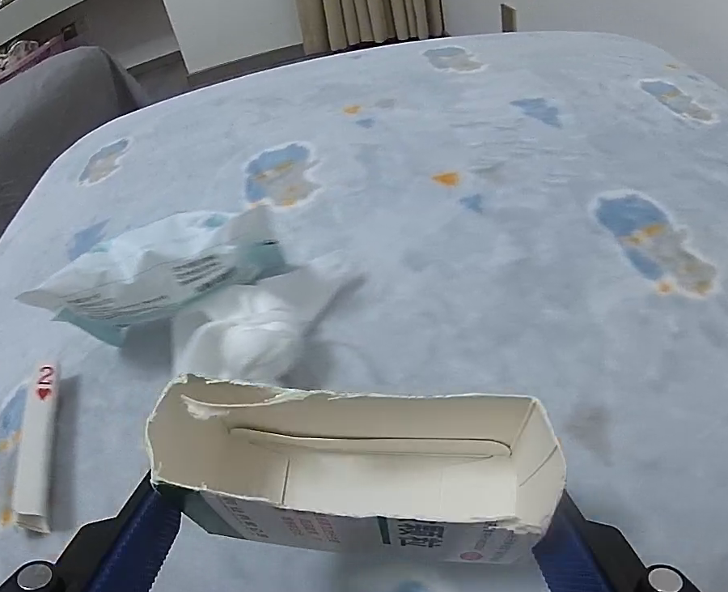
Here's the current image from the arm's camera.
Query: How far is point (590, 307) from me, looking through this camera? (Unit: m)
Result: 0.205 m
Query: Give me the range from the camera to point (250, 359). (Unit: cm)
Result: 17.9 cm
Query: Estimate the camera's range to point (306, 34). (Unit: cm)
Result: 172.9 cm
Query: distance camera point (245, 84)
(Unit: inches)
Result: 18.8 in
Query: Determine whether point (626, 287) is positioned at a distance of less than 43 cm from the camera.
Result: yes
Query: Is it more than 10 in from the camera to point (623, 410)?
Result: no
